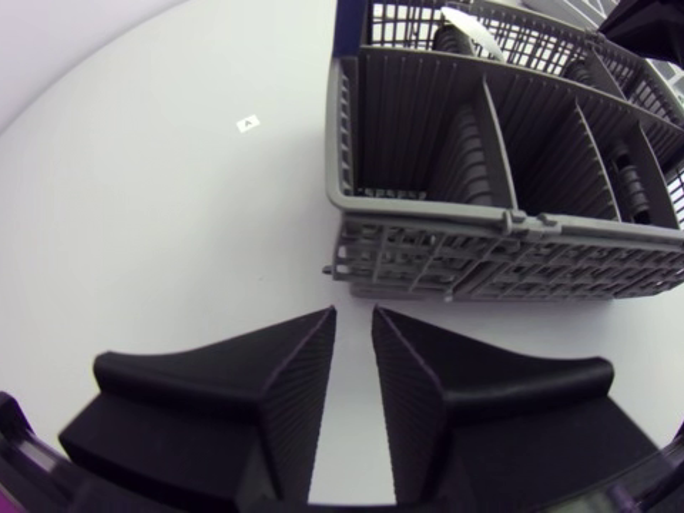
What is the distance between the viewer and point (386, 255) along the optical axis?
0.380 ft

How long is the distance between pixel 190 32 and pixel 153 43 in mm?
60

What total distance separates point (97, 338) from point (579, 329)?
0.349 meters

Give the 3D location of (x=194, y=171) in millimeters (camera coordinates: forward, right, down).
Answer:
(232, -118, -66)

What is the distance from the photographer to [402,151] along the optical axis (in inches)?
6.87

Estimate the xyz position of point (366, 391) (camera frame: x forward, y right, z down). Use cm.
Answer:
(17.5, 1.4, 7.8)

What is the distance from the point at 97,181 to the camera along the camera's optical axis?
0.236m

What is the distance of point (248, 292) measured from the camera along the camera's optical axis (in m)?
0.198

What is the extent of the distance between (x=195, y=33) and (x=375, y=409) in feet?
1.481

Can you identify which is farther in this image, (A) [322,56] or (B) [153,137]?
(A) [322,56]

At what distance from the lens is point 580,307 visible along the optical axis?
7.23 inches

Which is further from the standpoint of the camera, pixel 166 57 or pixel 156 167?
pixel 166 57

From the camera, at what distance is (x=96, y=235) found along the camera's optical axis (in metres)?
0.216

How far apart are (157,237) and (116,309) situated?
0.065m

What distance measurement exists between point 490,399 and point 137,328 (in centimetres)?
22.5

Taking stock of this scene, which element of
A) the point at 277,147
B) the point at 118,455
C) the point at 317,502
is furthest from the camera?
the point at 277,147

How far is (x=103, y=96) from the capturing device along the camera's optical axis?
0.284 meters

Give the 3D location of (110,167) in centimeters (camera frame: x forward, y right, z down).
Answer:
(24.1, -22.1, -7.9)

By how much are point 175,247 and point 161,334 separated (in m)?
0.063

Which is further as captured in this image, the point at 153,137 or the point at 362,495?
the point at 153,137

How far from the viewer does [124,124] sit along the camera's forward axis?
0.853 ft

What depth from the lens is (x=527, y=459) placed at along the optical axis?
33 millimetres

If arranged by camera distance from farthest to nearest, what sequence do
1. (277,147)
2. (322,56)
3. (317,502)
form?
(322,56) → (277,147) → (317,502)
